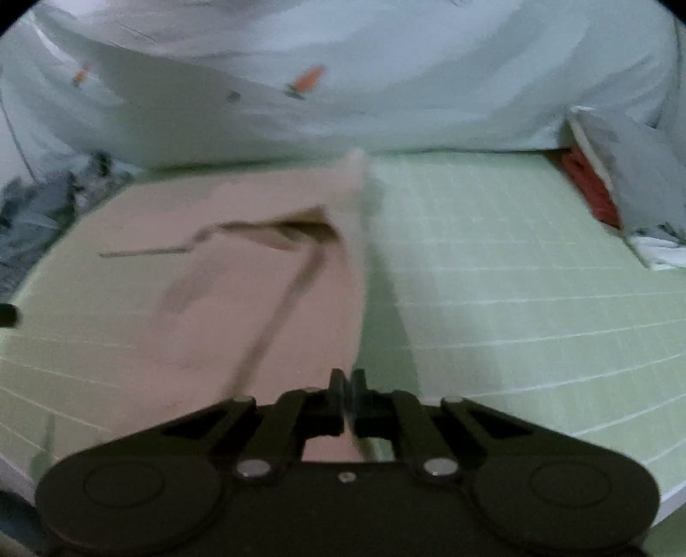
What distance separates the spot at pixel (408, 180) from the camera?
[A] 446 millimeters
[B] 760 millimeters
A
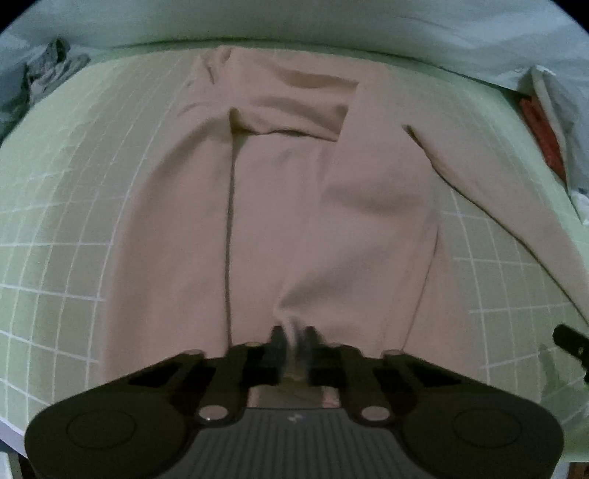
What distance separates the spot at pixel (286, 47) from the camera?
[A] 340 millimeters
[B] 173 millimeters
A
